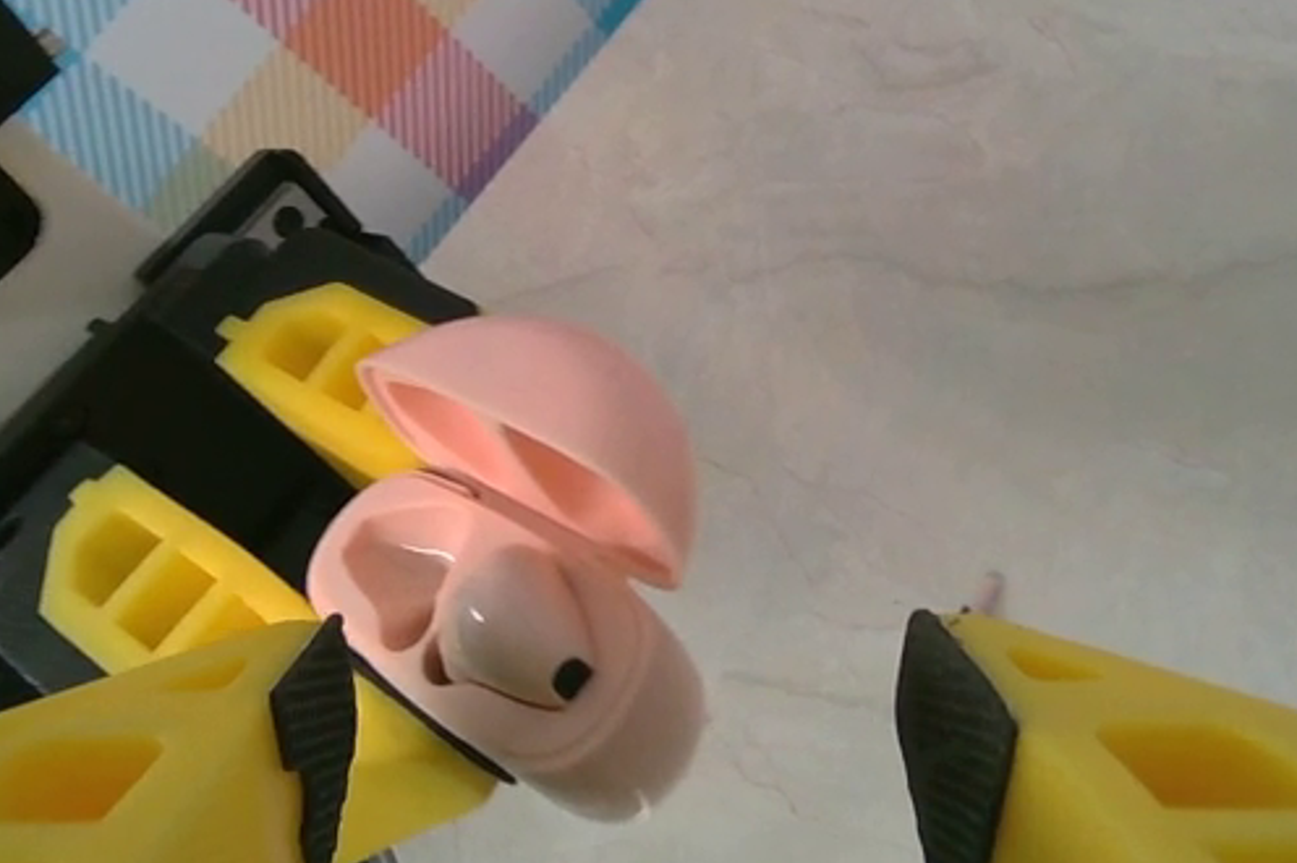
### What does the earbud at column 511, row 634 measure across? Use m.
Around 0.015 metres, I'd say.

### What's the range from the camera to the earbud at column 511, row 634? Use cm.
Its depth is about 9.9 centimetres.

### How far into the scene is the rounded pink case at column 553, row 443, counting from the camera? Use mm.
It's 95 millimetres away.

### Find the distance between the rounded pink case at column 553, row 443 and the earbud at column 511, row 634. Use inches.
roughly 0.8 inches

